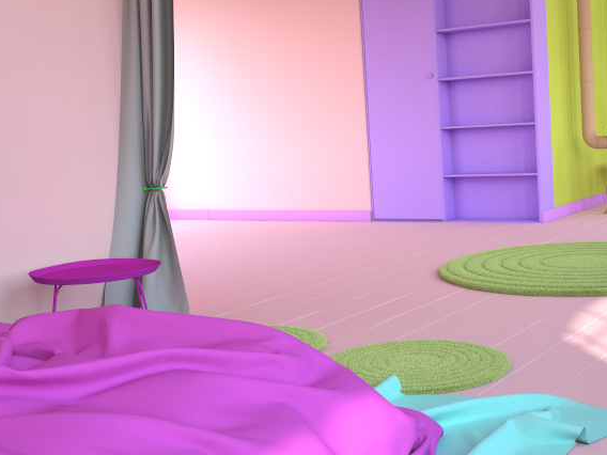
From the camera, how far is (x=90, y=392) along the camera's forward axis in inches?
102

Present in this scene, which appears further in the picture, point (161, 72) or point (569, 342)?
point (161, 72)

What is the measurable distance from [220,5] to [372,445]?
28.1ft

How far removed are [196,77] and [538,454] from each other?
28.2ft

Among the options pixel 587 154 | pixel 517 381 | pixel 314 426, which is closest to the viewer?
pixel 314 426

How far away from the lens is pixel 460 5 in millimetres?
9146

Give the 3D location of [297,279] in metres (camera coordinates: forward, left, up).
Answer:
(6.49, 0.04, -0.35)

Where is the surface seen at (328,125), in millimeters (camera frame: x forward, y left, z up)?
(9939, -265, 1075)

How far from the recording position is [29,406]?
2.47 metres

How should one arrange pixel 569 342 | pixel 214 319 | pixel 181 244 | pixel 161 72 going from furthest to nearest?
pixel 181 244
pixel 161 72
pixel 569 342
pixel 214 319

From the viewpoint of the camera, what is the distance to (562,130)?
29.9 feet

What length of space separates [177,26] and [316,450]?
29.9ft

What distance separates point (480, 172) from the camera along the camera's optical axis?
925 cm

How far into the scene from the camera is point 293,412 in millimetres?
2623

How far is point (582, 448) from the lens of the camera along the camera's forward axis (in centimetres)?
296

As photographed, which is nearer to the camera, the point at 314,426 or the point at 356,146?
the point at 314,426

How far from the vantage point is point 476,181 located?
30.5 feet

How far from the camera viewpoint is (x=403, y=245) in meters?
7.85

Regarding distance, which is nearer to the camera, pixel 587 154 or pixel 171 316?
pixel 171 316

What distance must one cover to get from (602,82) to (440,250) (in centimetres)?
385

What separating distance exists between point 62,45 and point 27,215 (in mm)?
883

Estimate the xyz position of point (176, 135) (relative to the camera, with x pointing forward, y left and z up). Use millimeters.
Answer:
(11200, 1491, 1092)

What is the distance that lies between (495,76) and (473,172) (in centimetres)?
99
